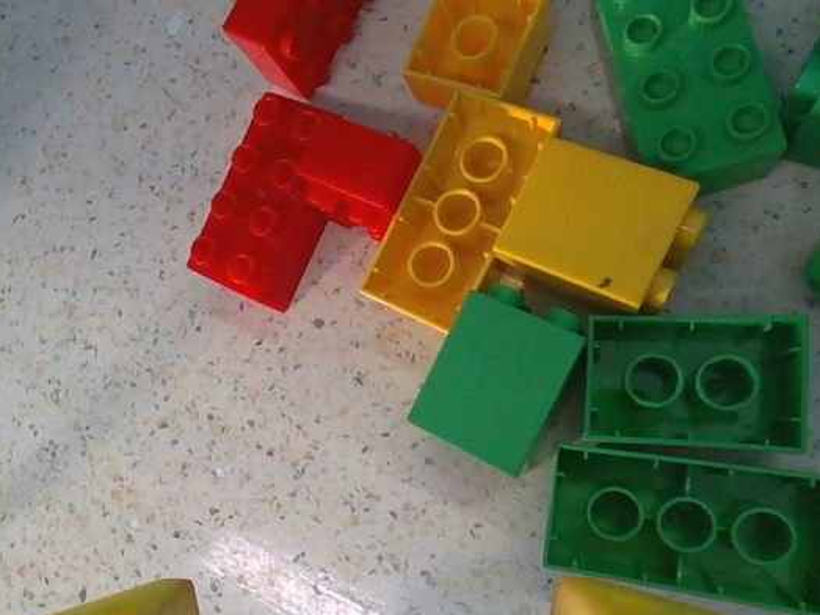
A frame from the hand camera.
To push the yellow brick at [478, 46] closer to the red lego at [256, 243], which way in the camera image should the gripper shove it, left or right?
left
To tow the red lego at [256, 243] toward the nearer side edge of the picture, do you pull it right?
no
